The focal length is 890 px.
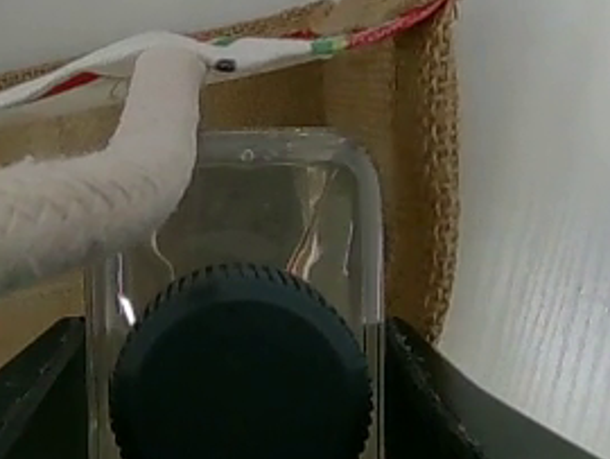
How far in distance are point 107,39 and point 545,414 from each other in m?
0.197

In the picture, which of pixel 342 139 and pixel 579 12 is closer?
pixel 342 139

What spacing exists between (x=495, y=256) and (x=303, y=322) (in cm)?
20.0

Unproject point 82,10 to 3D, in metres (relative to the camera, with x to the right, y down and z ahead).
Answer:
(-0.074, -0.073, 0.287)

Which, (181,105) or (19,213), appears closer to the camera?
(19,213)

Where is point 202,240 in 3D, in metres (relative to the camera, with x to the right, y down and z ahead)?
(-0.016, 0.002, 0.132)

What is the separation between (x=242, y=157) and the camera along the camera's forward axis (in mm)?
135

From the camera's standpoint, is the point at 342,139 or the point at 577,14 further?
the point at 577,14

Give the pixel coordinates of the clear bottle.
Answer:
(249,209)

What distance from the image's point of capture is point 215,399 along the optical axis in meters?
0.117

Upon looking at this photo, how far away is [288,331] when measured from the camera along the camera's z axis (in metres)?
0.117

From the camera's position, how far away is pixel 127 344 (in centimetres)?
12.0

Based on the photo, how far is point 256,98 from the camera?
0.286m

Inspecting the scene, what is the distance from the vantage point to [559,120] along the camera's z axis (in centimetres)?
30.4

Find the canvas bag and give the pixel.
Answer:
(414, 145)

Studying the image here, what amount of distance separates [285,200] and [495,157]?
18.3 centimetres

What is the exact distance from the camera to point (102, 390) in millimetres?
130

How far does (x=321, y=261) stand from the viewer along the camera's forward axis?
5.23 inches
